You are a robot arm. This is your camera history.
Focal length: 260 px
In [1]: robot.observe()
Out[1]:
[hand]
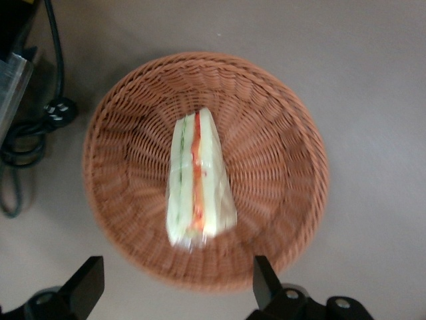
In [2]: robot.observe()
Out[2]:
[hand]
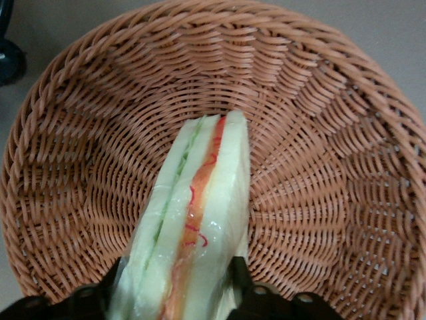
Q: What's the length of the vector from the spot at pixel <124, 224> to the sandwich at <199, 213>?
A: approximately 5 inches
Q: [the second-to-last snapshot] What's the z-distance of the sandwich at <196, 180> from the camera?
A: approximately 11 inches
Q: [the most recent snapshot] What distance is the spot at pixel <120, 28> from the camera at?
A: approximately 6 inches
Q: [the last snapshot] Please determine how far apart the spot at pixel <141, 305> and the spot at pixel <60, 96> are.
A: approximately 6 inches
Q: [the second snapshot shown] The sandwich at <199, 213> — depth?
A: approximately 5 inches
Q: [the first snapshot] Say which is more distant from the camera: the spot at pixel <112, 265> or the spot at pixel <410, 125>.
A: the spot at pixel <112, 265>
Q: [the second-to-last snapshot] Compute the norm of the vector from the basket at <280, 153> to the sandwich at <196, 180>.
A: approximately 4 inches
